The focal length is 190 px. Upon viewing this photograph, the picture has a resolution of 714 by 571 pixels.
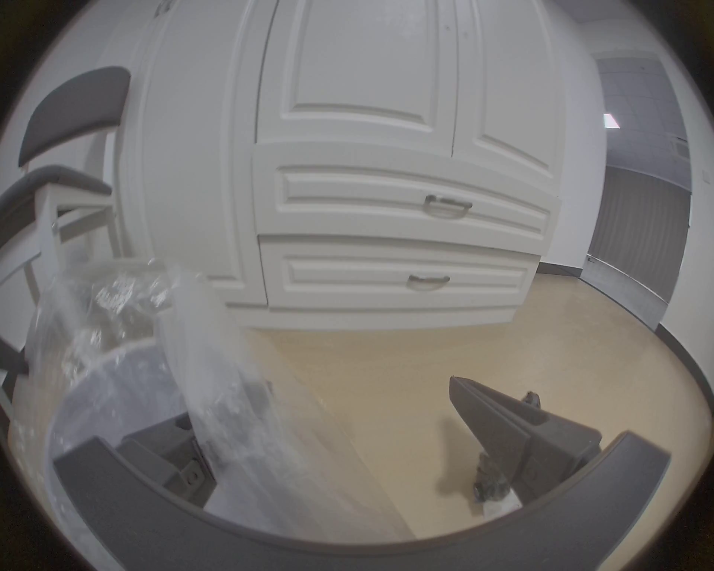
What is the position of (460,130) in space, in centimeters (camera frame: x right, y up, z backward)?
(21.8, 32.7, -30.5)

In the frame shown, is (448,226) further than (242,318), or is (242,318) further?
(242,318)

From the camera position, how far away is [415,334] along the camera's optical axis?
52.3cm

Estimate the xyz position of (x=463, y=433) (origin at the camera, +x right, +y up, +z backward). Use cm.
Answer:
(19.5, -26.8, -27.1)

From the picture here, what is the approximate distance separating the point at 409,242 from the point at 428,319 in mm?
244

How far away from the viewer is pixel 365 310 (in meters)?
0.496

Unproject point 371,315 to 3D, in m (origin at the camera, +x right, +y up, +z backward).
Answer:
(0.039, -0.076, -0.505)

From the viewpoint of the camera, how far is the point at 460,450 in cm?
24.3

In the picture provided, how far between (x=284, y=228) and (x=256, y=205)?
0.242 feet

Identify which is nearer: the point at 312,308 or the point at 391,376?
the point at 391,376

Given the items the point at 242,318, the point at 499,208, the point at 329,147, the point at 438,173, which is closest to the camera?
the point at 329,147

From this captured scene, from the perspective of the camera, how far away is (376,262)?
433 millimetres

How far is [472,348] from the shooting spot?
472 mm

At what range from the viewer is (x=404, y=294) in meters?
0.473

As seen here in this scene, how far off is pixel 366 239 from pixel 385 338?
0.870 ft

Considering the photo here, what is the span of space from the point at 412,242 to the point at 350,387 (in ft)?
1.095

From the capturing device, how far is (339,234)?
0.380 m

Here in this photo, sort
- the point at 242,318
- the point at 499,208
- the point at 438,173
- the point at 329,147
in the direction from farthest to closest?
the point at 242,318 > the point at 499,208 > the point at 438,173 > the point at 329,147

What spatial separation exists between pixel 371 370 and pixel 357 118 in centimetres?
51.6

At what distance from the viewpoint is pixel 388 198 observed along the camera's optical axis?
1.157 feet

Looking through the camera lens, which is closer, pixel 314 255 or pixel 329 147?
pixel 329 147

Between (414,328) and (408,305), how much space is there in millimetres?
92

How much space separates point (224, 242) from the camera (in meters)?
0.377
